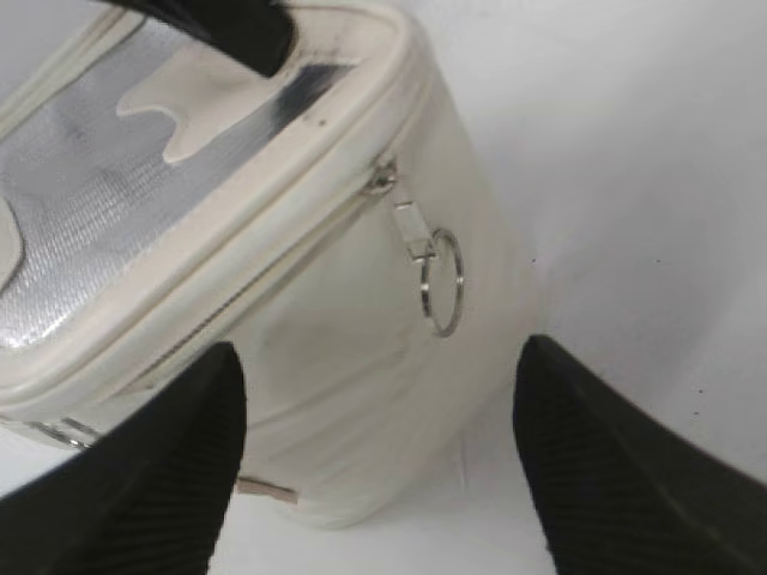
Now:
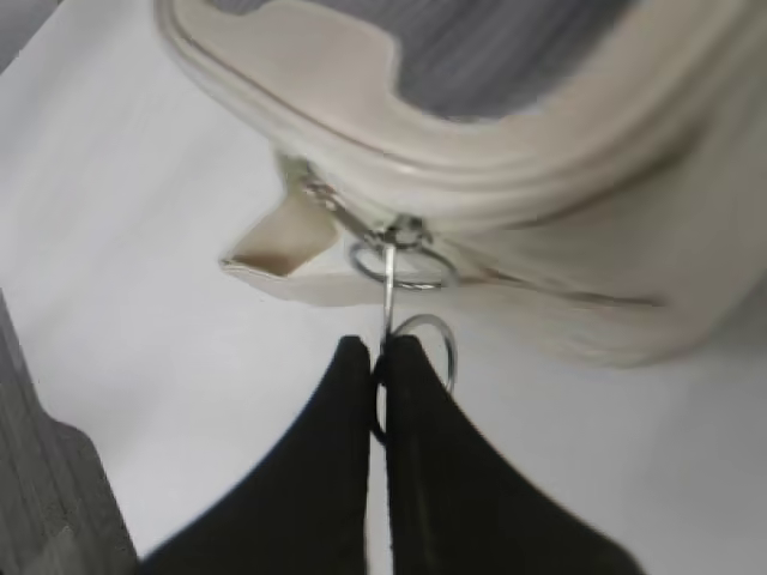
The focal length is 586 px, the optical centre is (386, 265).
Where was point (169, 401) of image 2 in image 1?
out of view
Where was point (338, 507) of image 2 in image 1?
on the gripper
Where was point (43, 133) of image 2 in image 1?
out of view
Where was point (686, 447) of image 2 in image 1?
out of view
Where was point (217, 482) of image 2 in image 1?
out of view
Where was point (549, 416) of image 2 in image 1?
out of view
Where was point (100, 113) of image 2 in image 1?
out of view
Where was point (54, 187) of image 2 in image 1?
out of view
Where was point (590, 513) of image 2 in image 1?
out of view
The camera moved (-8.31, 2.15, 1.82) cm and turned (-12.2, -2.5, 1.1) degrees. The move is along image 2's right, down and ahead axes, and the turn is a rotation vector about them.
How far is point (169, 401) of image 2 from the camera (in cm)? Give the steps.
Same point in image 1: out of view, so can't triangulate
Depth by eye ~ 26.7 cm
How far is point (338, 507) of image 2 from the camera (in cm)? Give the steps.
Same point in image 1: it moves with the camera, so can't triangulate
Depth by eye ~ 6.6 cm
